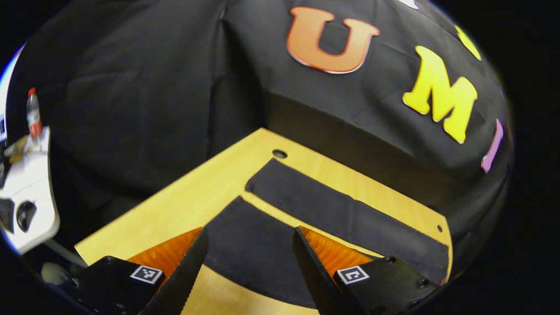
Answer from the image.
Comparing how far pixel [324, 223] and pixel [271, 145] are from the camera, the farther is pixel [271, 145].
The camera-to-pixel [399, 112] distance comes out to 47.5 cm.
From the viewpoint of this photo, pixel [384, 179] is 62.7 cm away.
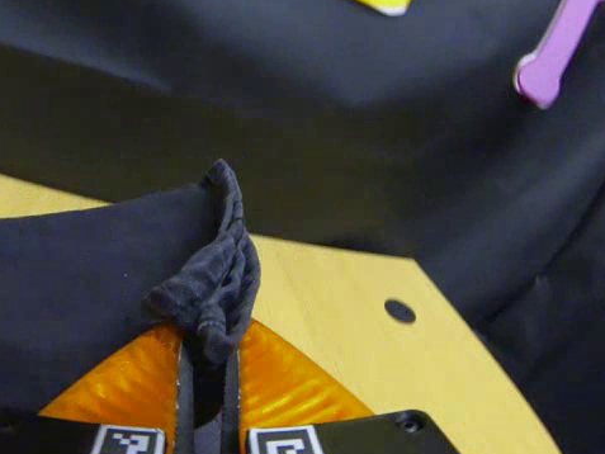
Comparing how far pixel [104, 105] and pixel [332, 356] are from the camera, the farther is pixel [332, 356].
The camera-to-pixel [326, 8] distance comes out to 31.3 cm.
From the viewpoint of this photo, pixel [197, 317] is 13.5 cm away.
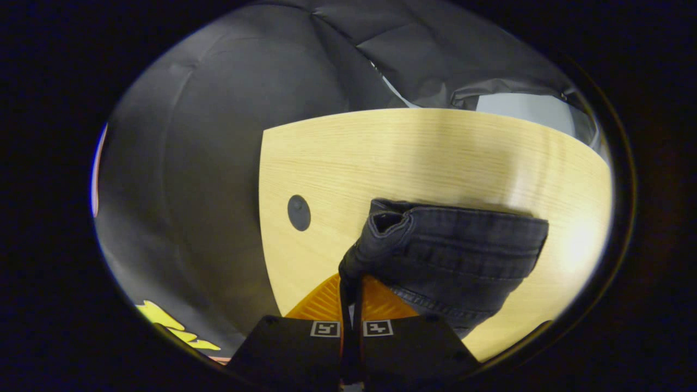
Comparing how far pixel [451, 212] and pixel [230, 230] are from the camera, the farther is pixel [230, 230].
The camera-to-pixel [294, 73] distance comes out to 24.0 cm.
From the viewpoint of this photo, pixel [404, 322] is 6.2 cm away.
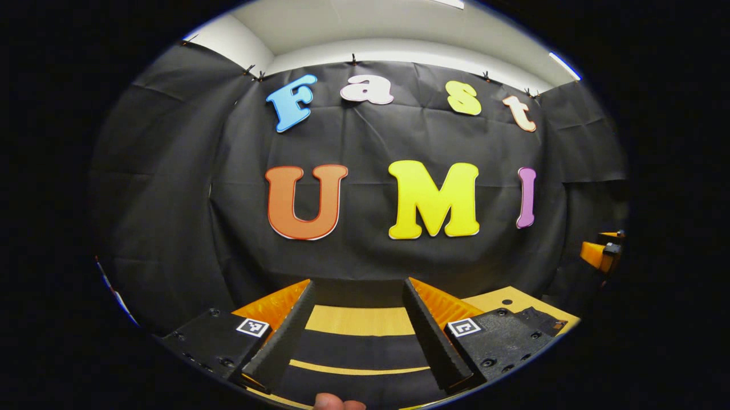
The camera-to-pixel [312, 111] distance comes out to 62.1 cm.
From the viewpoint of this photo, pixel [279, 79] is 64.5 cm away.
